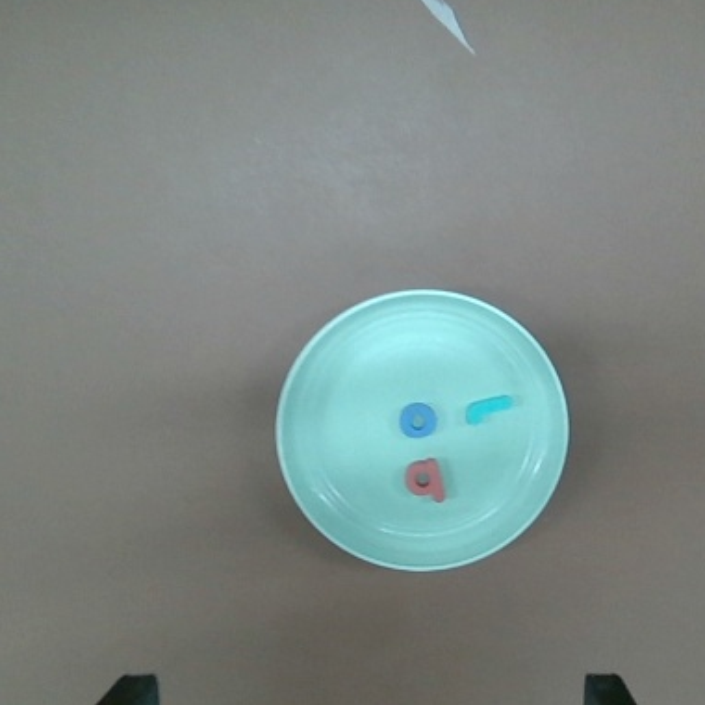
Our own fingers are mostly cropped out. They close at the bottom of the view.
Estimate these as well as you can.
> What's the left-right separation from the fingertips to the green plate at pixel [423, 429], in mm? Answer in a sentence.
Seen from the wrist camera, the green plate at pixel [423, 429] is offset from the fingertips by 13 millimetres to the right.
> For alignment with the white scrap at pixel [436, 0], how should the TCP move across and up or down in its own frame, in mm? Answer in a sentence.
The gripper should go 21 millimetres to the right and 299 millimetres up.
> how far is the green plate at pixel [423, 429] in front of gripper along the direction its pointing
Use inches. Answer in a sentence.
To be level with the green plate at pixel [423, 429], the gripper must still advance 13.6 inches.
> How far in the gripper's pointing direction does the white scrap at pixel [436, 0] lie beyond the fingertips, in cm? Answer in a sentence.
Along the gripper's pointing direction, the white scrap at pixel [436, 0] lies ahead of the fingertips by 31.4 centimetres.
